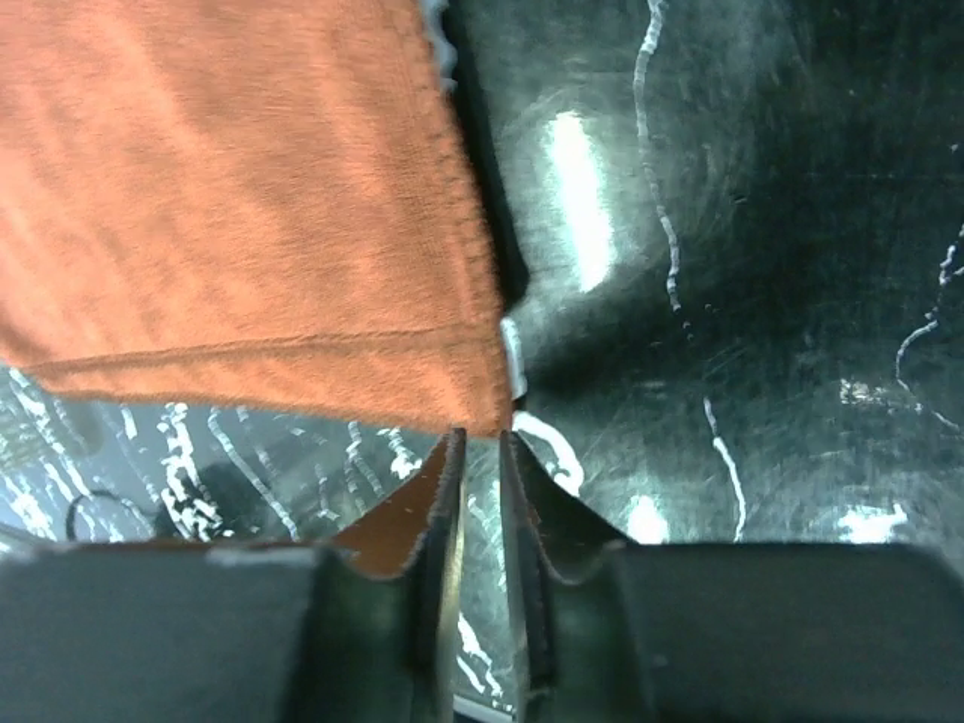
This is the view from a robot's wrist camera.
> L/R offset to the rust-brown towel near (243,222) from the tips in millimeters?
left: 70
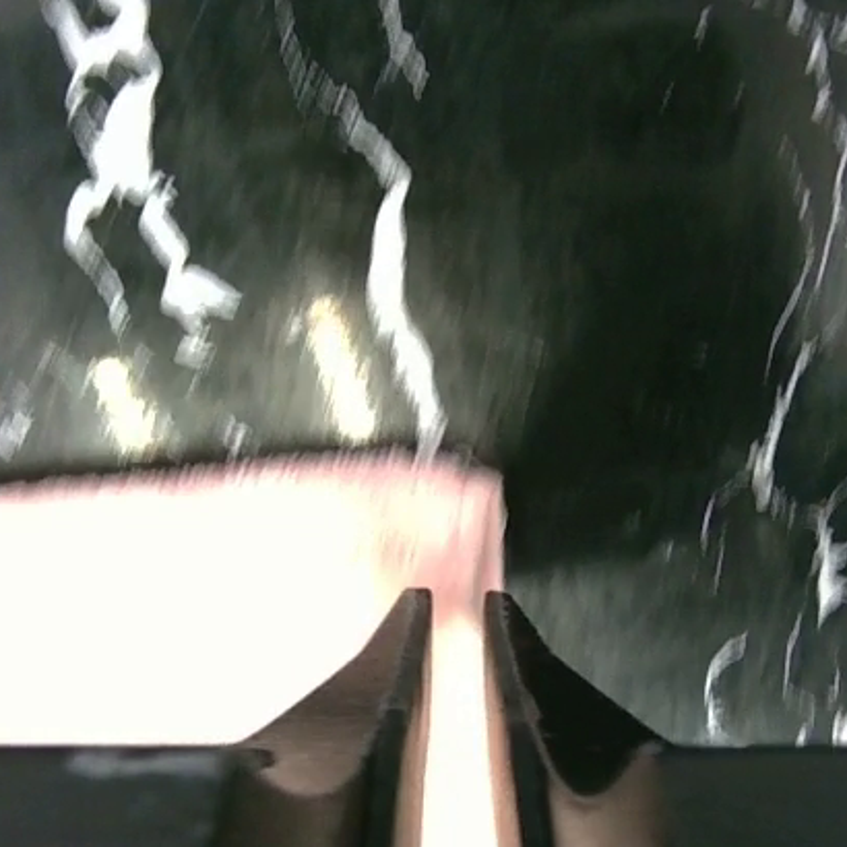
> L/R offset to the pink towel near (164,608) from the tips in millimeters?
left: 62
